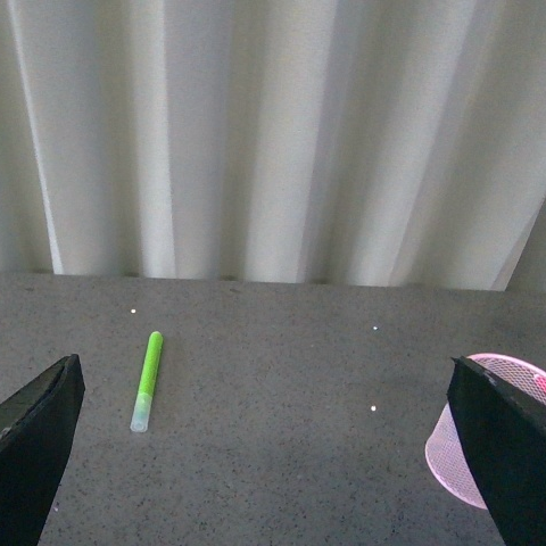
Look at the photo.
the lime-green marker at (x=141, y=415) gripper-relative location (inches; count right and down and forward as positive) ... (-3.3, 10.2, 9.1)
